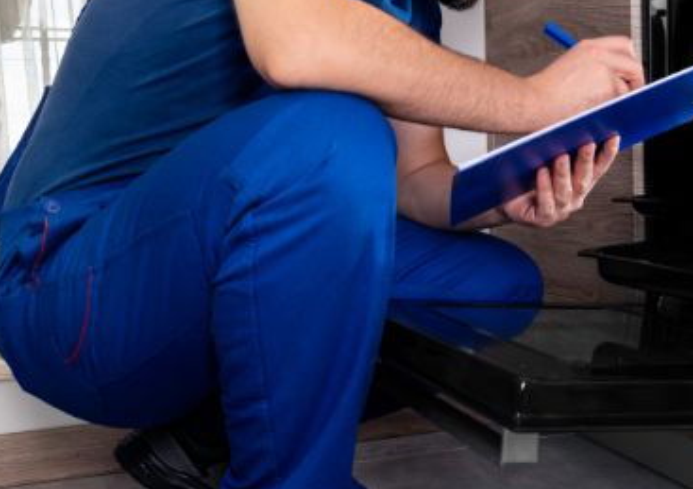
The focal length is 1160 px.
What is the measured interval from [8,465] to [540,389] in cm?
136

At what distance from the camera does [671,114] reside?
1124mm

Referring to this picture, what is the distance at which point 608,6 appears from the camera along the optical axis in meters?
1.69

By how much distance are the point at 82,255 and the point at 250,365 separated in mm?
239

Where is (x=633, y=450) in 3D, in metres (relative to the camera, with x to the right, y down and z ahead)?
(0.46, 0.33, 1.84)

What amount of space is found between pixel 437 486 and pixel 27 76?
3.27 feet

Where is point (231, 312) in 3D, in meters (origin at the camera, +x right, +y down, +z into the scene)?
(-0.11, 0.07, 1.16)

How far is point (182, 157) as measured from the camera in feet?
4.01

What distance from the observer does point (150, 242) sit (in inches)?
47.6

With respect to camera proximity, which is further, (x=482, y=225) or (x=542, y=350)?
(x=482, y=225)

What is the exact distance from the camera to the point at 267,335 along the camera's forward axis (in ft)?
3.78

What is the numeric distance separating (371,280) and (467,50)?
1167 millimetres

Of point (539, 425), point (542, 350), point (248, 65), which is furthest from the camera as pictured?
point (248, 65)

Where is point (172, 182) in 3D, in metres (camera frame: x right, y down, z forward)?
(-0.17, -0.06, 1.21)

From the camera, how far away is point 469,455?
197cm

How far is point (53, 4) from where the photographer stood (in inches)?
82.8

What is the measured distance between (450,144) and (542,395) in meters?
1.35

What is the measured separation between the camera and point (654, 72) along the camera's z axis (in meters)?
1.60

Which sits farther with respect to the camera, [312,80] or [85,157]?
[85,157]

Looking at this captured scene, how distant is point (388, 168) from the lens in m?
1.19

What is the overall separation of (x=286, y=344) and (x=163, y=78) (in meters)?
0.37

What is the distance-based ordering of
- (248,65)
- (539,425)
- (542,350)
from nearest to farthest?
(539,425) → (542,350) → (248,65)

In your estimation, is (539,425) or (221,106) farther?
(221,106)
